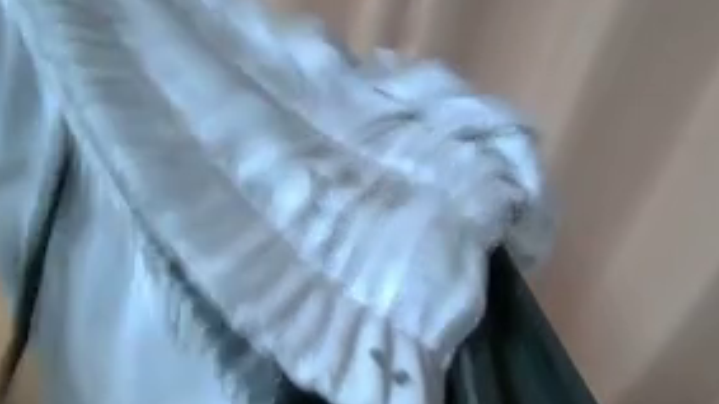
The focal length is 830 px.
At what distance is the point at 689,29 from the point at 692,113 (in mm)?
76

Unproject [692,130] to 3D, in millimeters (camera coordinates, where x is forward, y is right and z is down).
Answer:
(742, 295, -62)

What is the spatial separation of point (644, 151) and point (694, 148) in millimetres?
45

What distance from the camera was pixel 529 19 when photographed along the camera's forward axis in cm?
79.6

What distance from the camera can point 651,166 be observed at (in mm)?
783

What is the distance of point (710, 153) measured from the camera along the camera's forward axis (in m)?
0.753

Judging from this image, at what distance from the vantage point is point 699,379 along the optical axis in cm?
89.7

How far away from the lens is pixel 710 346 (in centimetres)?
86.9

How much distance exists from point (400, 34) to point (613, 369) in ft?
1.540

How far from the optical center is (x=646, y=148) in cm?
77.4

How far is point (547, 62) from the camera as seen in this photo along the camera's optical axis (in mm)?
819

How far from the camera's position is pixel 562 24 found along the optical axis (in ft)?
2.550

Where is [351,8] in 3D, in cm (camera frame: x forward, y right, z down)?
(91.2, -0.9, -20.7)

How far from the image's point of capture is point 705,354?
2.877 feet

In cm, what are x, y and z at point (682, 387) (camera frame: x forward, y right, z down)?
(92.0, 36.4, 21.0)
